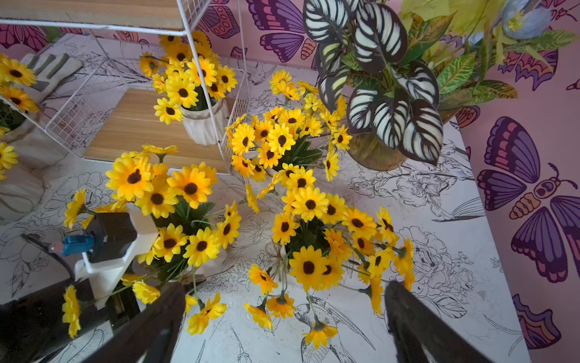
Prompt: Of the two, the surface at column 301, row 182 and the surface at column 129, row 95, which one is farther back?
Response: the surface at column 129, row 95

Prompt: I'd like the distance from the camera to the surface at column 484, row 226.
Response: 37.3 cm

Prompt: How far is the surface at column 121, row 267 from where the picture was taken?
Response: 18.9 cm

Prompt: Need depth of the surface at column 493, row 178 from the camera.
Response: 42.3 cm

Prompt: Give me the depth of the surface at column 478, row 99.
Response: 26.0 cm

